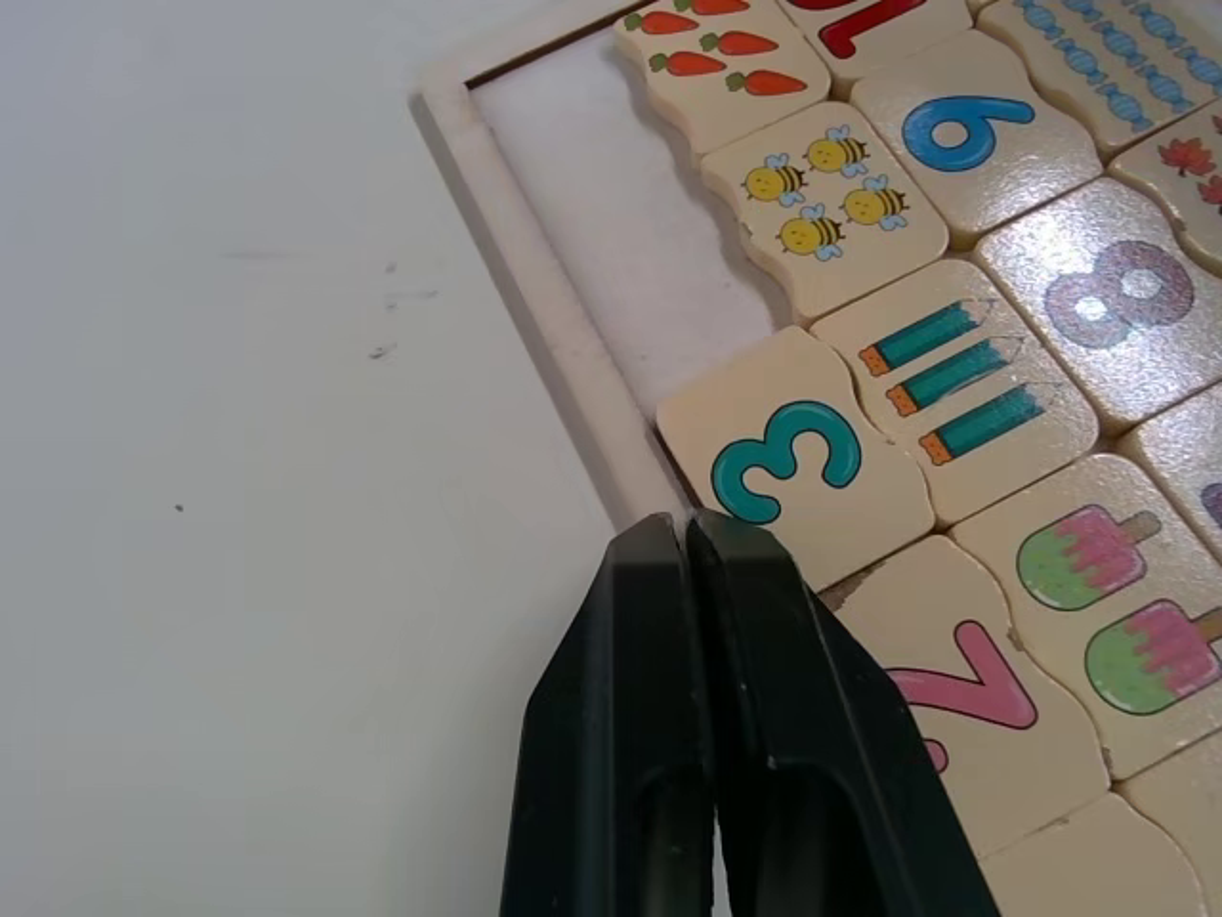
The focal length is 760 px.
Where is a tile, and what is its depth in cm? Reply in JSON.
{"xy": [842, 497], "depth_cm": 10.8}
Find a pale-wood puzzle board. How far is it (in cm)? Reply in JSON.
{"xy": [634, 287], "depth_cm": 12.4}
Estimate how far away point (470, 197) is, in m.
0.135
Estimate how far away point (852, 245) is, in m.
0.121
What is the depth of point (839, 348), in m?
0.115
